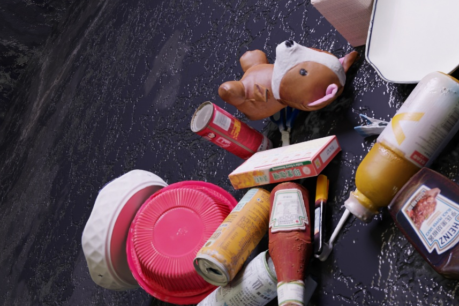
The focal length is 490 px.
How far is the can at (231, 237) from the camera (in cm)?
68.3
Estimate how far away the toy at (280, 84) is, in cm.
75.2
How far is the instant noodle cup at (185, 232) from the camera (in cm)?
73.3
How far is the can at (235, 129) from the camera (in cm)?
78.7
